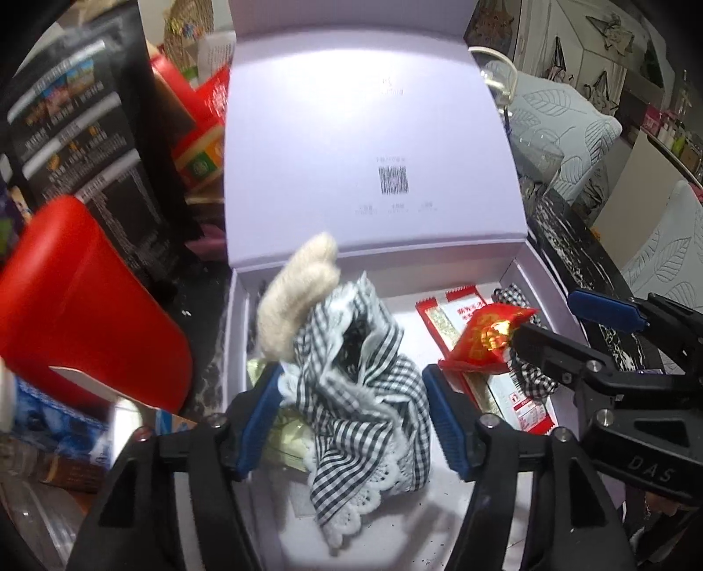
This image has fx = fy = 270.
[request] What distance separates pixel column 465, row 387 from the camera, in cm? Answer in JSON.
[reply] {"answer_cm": 16.5}
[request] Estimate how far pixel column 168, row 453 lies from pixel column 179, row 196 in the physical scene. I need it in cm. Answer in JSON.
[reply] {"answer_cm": 19.6}
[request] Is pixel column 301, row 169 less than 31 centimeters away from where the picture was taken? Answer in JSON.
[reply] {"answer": true}
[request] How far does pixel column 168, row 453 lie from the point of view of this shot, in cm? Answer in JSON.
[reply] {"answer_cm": 6.0}
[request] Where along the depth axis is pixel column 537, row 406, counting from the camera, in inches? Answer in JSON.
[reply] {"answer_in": 5.9}
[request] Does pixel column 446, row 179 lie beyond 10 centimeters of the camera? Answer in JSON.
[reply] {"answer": true}
